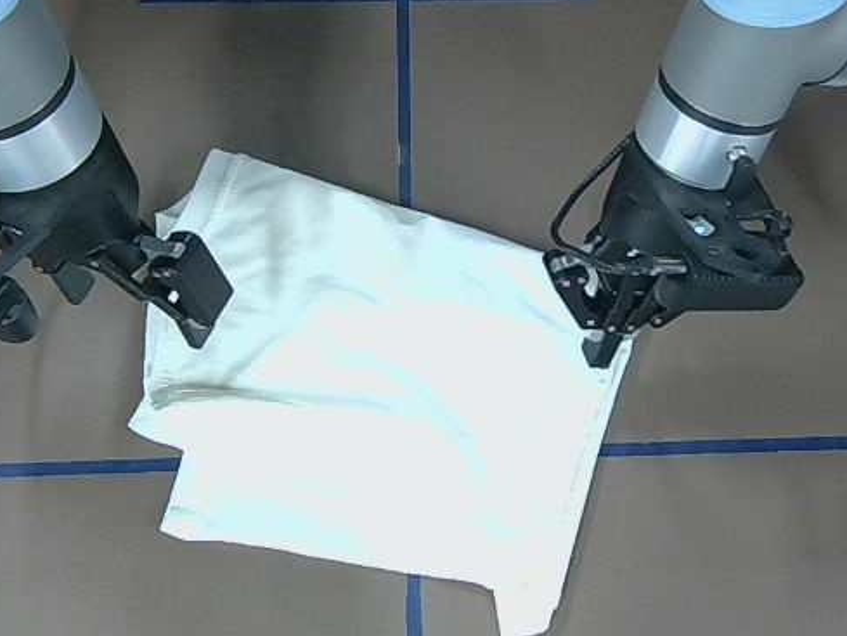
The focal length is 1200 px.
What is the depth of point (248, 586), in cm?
79.1
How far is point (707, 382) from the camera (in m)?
0.871
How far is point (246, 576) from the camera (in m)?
0.793
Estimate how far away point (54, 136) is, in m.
0.580
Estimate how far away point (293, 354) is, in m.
0.837
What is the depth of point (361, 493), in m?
0.809
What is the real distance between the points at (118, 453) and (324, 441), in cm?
14.4
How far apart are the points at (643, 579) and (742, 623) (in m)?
0.070
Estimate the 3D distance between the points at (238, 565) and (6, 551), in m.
0.153
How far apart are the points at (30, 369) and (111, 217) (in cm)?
26.0
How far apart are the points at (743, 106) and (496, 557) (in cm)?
33.0
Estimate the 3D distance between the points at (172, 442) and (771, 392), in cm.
42.6
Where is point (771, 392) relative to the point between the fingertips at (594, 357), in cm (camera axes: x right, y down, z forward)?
13.1, 2.7, 3.4
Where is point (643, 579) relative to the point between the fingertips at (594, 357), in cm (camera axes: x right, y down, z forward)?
3.0, 14.8, -2.7
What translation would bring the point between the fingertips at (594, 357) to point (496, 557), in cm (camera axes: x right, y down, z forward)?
-6.9, 12.7, -5.6
